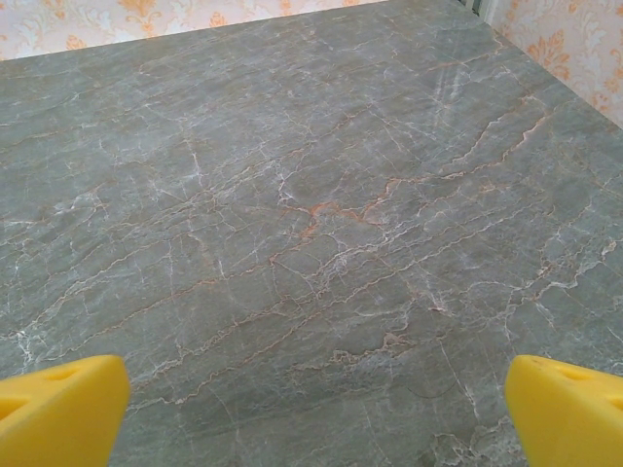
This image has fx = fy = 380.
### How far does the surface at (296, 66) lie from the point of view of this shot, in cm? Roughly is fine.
Around 31 cm

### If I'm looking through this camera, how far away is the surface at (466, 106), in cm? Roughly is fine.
Around 27 cm

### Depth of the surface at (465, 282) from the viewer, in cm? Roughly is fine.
Around 18 cm

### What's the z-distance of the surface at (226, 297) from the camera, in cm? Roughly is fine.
Around 18 cm

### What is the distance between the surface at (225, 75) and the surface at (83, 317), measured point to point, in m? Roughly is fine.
Around 0.22 m

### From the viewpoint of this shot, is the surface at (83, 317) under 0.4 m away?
Yes

